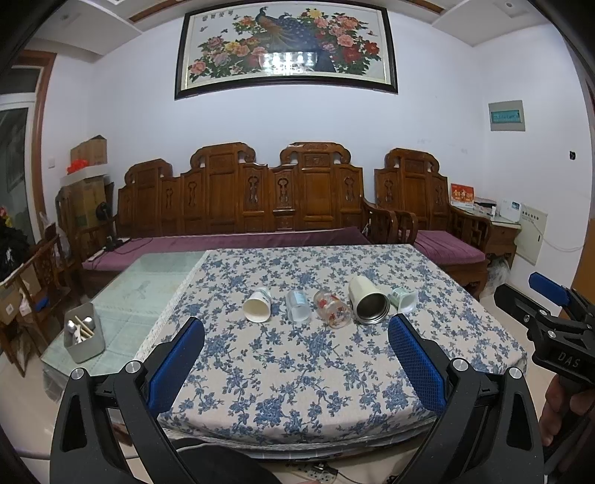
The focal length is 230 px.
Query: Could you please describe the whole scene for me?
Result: A table with a blue and white floral cloth stands in the middle of a white-walled room, with a row of cups and containers lying on it. Behind it are a carved wooden sofa and a matching armchair with purple cushions, beneath a large framed picture of a peacock and flowers. Black gripper fingers with blue pads reach in from the bottom, and a hand holds another black and blue device at the right.
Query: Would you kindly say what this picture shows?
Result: It shows a room seen from a gripper camera, with several cups and containers on a cloth-covered table in front of carved wooden seating.
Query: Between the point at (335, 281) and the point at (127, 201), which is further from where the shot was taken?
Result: the point at (127, 201)
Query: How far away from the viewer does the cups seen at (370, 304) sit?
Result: 56 cm
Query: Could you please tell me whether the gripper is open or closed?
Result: It is open.
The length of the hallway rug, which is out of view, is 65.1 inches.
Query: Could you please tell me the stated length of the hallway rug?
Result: 65.1 inches
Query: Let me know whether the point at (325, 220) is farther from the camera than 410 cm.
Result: no
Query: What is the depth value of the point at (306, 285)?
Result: 72 cm
